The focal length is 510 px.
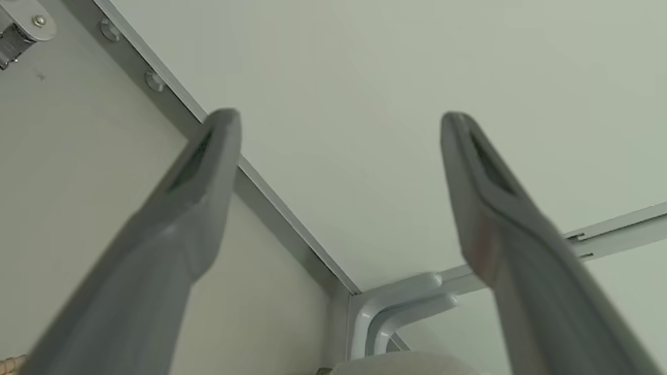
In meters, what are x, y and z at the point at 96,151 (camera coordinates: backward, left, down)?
(-0.626, 0.295, -0.044)

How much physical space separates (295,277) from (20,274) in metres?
0.49

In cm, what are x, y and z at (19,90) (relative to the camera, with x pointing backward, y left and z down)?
(-55.2, 35.5, -10.8)

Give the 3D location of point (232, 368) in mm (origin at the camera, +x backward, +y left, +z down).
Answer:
(-726, 136, 240)

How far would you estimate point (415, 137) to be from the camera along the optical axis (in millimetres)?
723

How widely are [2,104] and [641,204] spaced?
2.824 ft

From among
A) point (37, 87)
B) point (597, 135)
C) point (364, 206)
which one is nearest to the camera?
point (37, 87)

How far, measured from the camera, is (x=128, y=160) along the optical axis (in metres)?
0.67

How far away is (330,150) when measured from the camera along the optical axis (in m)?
0.75

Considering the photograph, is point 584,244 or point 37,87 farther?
point 584,244

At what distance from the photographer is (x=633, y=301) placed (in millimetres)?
900

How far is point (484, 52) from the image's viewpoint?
0.62 metres

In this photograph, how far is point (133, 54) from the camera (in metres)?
0.73

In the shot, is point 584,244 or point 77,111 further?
point 584,244

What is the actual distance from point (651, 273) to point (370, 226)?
1.516ft

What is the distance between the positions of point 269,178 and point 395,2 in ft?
1.15

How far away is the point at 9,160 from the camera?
20.71 inches

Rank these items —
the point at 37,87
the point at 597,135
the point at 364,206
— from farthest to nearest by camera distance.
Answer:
the point at 364,206 > the point at 597,135 > the point at 37,87

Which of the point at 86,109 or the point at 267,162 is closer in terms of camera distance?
the point at 86,109

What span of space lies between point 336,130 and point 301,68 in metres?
0.11

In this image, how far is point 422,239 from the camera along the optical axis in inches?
34.06

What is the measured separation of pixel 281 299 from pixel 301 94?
36.4 cm

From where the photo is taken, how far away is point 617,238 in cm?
82.5
